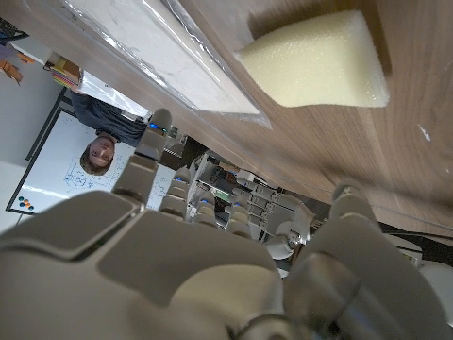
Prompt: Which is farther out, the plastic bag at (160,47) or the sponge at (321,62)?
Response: plastic bag

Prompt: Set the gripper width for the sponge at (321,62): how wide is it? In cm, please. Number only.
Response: 6.1

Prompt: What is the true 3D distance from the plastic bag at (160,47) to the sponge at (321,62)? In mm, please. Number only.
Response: 203

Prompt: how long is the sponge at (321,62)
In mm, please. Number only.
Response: 95

